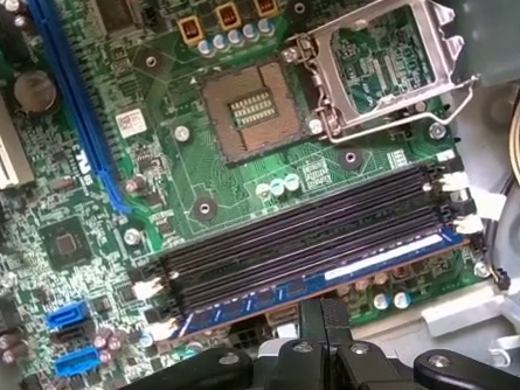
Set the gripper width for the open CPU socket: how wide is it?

3.9 centimetres

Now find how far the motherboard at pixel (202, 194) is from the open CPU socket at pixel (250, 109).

4.8 centimetres

